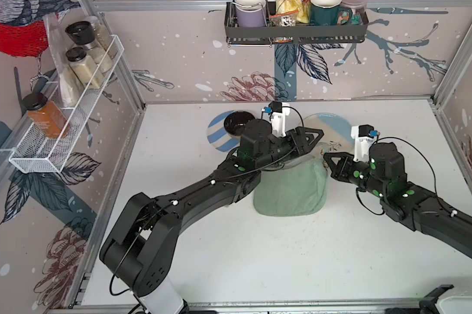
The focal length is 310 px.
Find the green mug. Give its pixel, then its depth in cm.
(326, 7), 81.3 cm
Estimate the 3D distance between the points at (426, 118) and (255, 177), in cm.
83.1
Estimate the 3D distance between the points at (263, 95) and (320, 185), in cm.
57.4
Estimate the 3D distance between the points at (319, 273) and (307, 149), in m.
0.35
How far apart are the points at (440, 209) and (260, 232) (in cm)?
50.2
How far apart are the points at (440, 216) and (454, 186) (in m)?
0.55
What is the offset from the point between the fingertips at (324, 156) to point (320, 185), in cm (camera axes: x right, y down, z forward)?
-1.9, 7.0, -4.2
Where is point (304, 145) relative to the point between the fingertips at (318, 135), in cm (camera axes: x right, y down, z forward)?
-4.2, 2.2, -7.3
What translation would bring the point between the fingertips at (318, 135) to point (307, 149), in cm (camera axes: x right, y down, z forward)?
-3.6, 3.1, -7.4
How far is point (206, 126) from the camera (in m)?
1.16
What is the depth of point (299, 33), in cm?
88.7
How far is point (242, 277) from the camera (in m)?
0.83
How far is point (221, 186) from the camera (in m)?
0.59
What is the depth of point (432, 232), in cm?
57.2
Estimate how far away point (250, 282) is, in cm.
81.9
